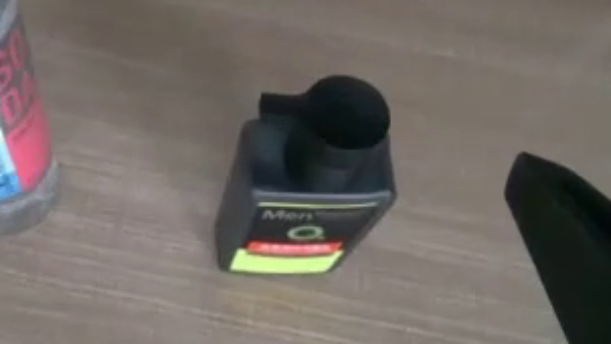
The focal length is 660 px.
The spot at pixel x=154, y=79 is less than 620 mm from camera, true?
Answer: Yes.
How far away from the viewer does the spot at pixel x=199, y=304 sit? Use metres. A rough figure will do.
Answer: Around 0.31 m.
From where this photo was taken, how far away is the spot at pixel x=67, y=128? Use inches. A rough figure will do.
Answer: Around 13 in.
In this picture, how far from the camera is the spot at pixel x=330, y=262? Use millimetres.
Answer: Around 321 mm.
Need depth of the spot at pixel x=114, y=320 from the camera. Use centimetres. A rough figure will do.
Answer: Around 30 cm.
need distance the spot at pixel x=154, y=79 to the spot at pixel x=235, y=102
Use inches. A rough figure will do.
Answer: Around 2 in.
